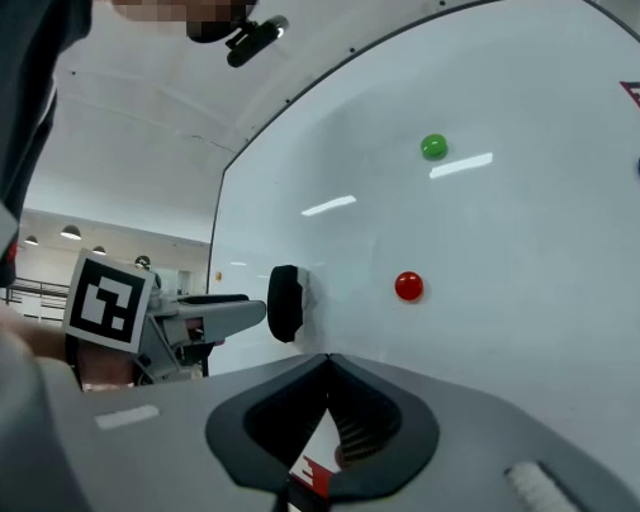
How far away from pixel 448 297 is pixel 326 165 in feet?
0.880

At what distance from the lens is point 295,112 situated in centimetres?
41.8

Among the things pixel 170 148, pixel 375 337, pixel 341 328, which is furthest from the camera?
pixel 170 148

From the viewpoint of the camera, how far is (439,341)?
0.161 m

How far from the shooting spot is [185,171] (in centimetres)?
305.8

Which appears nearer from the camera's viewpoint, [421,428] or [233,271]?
[421,428]

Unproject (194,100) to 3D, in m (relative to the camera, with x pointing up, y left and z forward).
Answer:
(2.128, 1.743, 1.955)

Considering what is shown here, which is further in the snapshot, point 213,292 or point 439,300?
point 213,292

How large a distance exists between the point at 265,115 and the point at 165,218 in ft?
8.746

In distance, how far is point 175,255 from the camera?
13.232 feet

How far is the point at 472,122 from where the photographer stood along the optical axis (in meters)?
0.159

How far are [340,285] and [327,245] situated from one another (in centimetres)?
6.4

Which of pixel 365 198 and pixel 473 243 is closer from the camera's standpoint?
pixel 473 243

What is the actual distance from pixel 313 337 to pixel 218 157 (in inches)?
152.31

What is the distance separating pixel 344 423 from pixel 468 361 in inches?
5.54

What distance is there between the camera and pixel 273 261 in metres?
0.368

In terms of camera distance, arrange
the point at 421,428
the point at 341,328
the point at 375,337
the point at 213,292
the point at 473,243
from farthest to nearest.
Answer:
the point at 213,292 → the point at 341,328 → the point at 375,337 → the point at 473,243 → the point at 421,428

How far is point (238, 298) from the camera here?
225 millimetres

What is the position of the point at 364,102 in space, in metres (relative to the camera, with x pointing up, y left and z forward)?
(0.265, -0.073, 0.272)

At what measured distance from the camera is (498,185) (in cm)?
14.0

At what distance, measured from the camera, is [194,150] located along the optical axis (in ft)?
9.208

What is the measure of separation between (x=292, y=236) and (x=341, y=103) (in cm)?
27.4

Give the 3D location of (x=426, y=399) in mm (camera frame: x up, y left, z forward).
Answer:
(-53, -38, 54)
